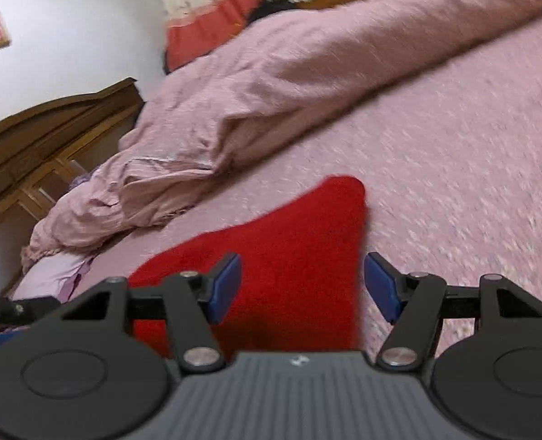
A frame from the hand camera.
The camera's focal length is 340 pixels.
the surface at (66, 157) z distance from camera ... 140 cm
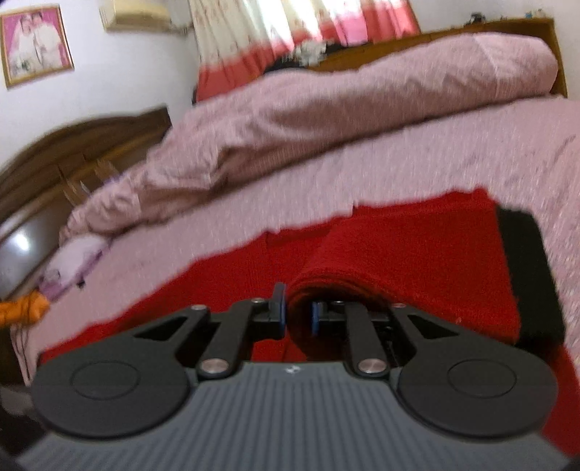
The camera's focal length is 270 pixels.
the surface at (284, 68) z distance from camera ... 212 cm
